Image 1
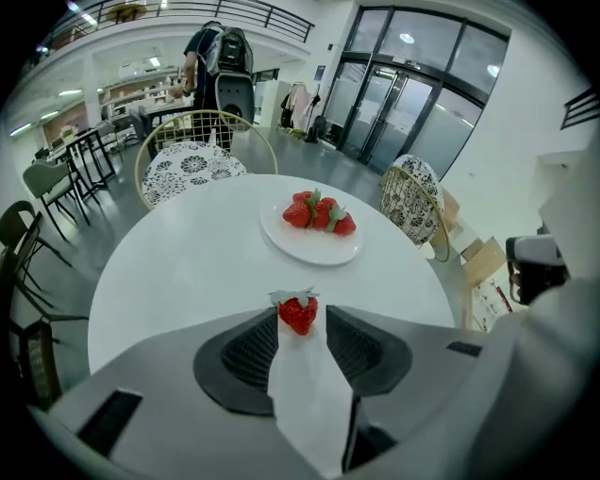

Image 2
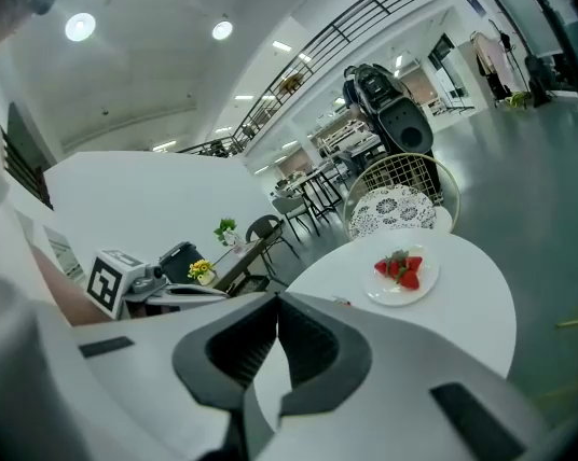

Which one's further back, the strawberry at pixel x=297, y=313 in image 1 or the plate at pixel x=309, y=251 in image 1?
The plate
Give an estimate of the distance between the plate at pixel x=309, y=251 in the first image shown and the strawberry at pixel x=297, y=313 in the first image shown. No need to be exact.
8 cm
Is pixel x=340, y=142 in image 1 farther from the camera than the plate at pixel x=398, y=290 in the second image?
Yes
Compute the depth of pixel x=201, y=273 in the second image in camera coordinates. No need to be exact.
107 cm
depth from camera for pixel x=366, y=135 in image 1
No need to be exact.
284 cm
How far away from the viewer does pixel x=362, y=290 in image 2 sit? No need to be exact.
33 cm
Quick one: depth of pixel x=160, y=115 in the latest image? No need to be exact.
375 cm
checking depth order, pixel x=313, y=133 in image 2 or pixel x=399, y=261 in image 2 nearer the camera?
Pixel x=399, y=261 in image 2
